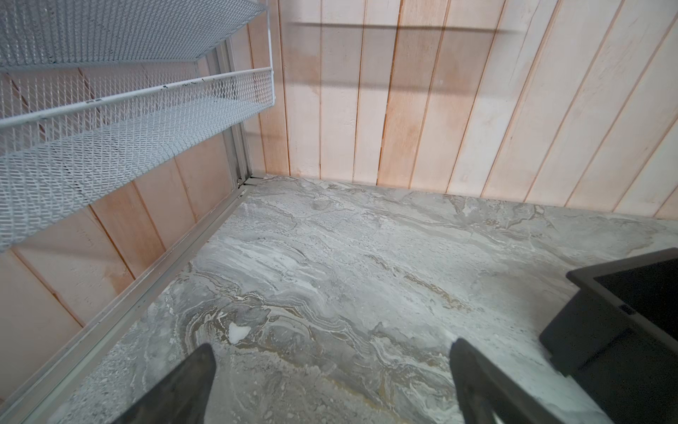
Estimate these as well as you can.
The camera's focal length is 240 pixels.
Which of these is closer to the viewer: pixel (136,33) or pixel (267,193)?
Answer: Pixel (136,33) is closer to the camera.
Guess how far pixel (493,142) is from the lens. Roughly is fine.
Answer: Depth: 16 inches.
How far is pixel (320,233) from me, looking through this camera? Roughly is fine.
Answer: Pixel (320,233) sits about 13 inches away.
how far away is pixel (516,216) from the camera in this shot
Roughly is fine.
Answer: The camera is 15 inches from pixel (516,216).
